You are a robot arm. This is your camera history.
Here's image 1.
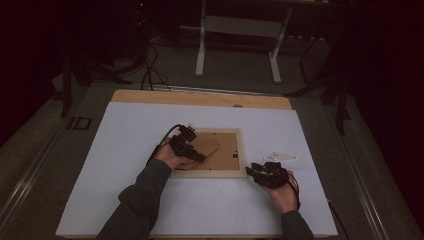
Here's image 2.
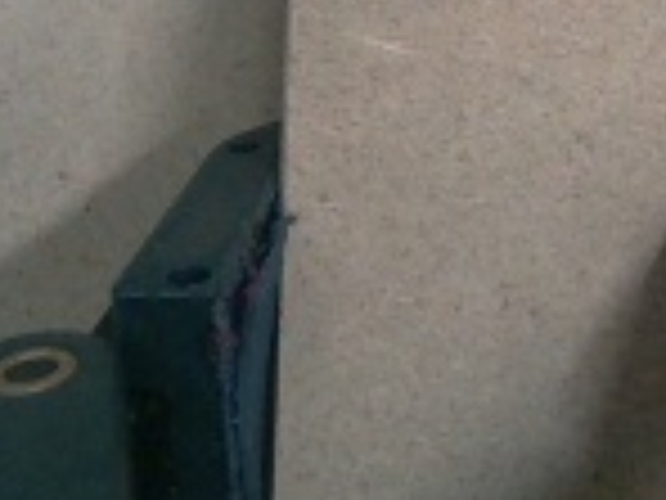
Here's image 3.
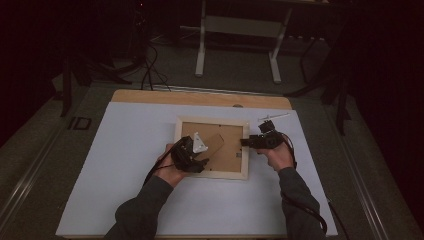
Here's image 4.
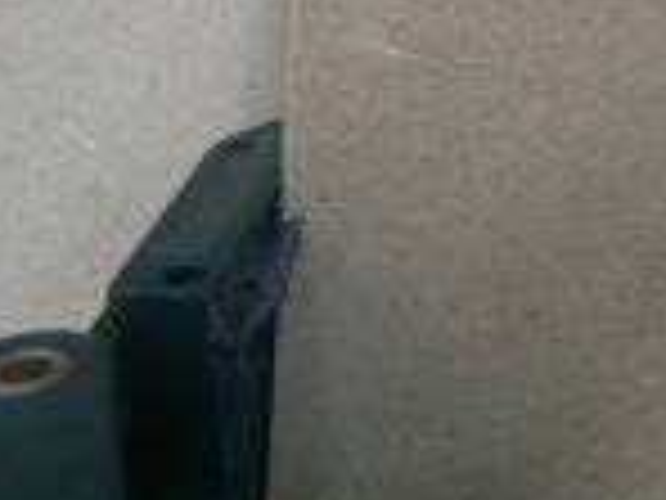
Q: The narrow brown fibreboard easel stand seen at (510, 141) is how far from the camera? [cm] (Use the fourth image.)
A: 9.6
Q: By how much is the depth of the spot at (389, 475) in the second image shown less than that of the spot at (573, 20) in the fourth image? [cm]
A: 2.5
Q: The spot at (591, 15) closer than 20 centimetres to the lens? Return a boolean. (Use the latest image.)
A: True
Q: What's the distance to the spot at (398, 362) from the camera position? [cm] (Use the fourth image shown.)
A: 8.8
